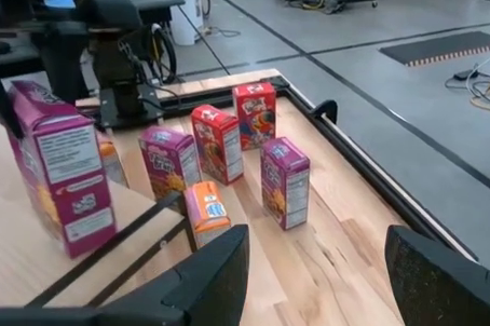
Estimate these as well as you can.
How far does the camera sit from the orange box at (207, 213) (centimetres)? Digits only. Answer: 39.5
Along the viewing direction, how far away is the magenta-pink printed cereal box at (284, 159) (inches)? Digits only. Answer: 18.9
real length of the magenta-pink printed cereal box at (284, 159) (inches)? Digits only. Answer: 5.5
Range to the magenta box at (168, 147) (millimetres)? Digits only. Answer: 505
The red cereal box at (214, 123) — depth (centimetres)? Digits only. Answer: 55.6
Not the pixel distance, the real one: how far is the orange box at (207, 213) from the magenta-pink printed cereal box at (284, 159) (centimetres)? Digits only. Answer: 13.7
